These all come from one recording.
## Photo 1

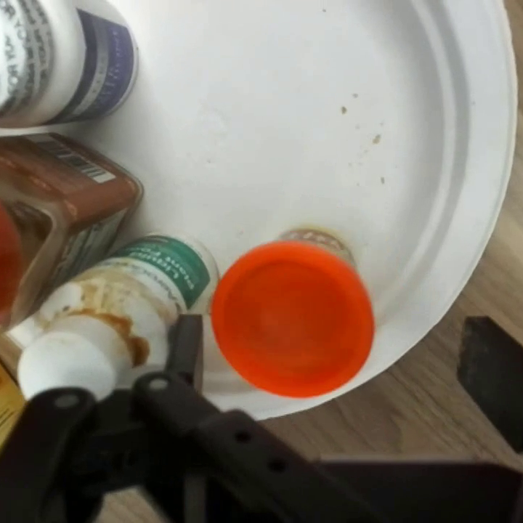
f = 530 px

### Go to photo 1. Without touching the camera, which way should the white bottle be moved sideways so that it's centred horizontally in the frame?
right

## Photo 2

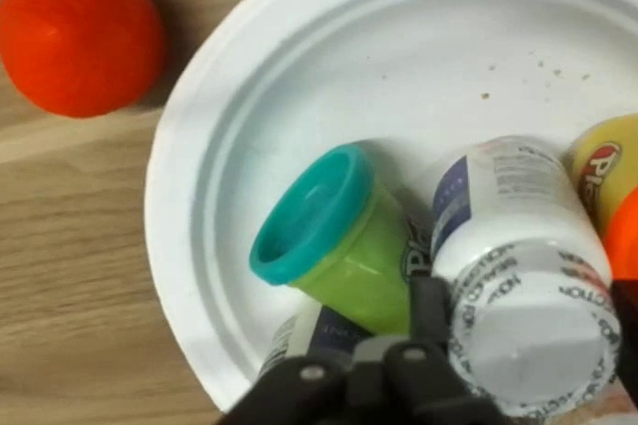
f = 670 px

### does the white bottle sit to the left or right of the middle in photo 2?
right

